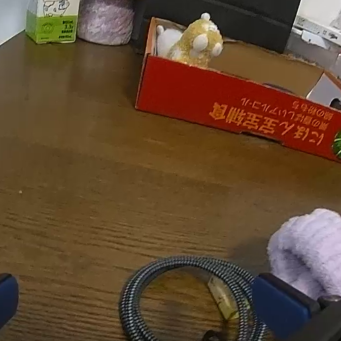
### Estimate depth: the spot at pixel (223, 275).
22.8 centimeters.

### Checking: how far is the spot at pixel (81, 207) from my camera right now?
27.6 centimeters.

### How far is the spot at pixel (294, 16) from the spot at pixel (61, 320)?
58.8 centimeters.

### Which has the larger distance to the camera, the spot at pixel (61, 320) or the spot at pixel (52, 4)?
The spot at pixel (52, 4).

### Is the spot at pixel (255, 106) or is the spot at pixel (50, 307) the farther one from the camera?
The spot at pixel (255, 106).

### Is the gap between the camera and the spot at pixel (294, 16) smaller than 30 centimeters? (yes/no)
No.

